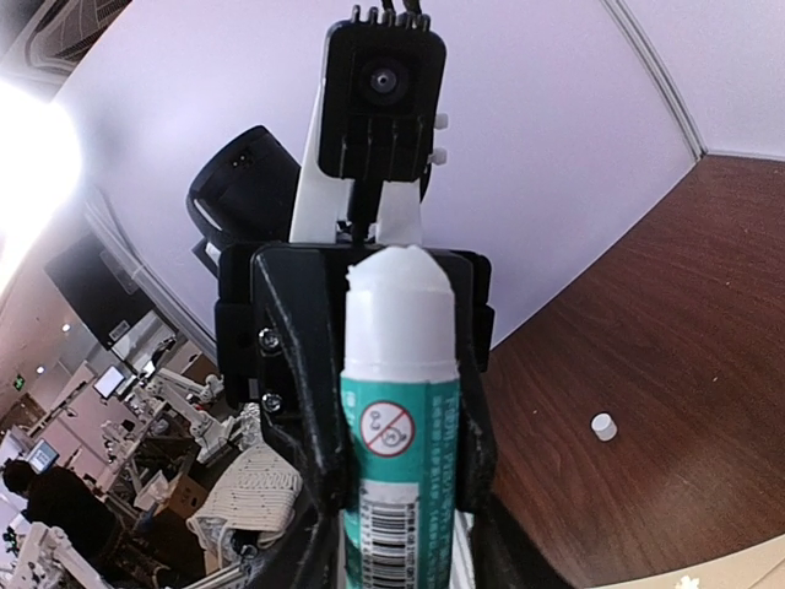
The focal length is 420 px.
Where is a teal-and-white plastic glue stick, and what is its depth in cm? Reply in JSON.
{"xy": [399, 379], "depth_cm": 6.8}
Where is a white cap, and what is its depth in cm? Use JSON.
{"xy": [604, 423], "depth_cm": 40.6}
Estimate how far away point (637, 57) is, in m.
0.644
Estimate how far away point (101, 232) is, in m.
0.634
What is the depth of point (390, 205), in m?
0.147
